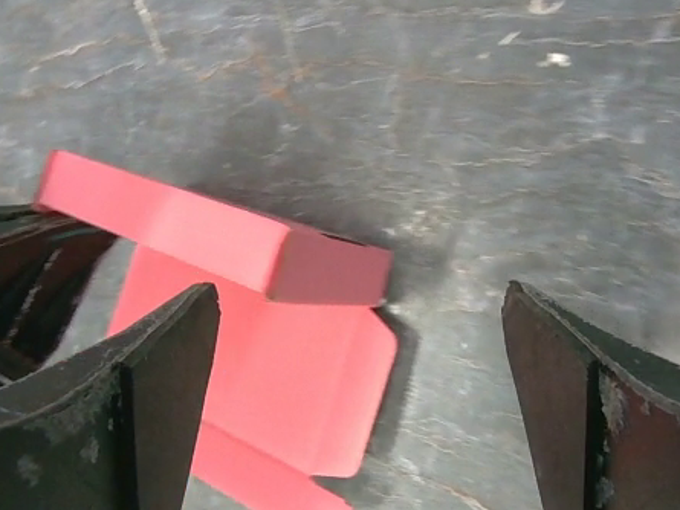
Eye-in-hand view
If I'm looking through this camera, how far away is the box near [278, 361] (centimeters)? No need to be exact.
roughly 29 centimeters

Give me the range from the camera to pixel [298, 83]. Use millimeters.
roughly 292 millimeters

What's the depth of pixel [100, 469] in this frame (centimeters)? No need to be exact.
roughly 9 centimeters

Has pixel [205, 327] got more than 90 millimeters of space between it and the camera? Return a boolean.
true

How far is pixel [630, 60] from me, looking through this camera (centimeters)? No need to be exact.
roughly 23 centimeters

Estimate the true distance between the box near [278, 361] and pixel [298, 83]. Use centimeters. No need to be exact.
roughly 14 centimeters

